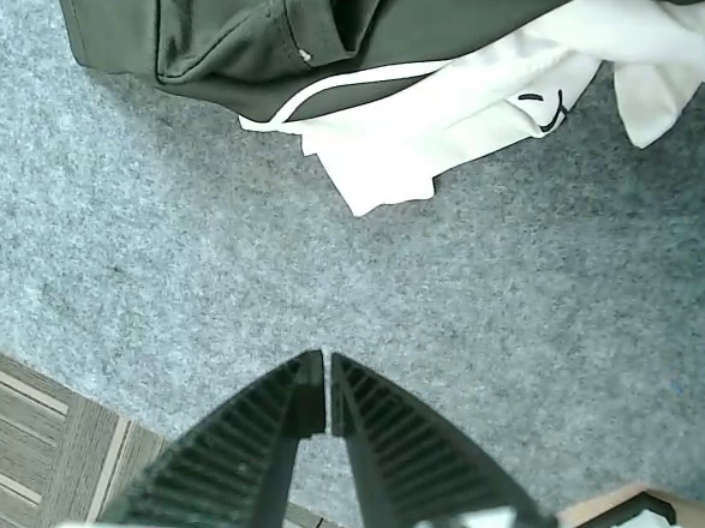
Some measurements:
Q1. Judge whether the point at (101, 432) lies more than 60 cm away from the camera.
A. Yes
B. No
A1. A. Yes

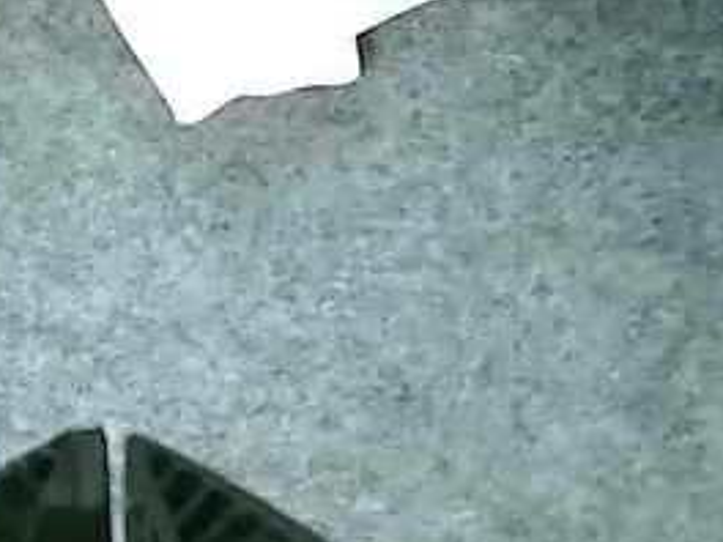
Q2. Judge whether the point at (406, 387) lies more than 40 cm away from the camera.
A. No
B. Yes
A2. A. No

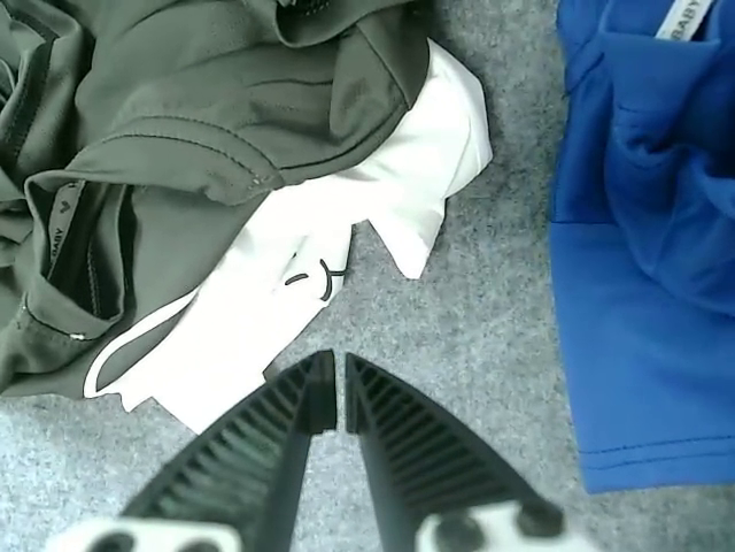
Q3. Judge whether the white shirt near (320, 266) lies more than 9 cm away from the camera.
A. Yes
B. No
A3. A. Yes

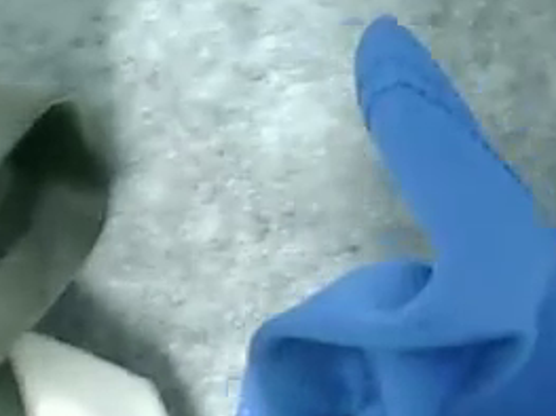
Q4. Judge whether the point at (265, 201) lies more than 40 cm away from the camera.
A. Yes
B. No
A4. B. No

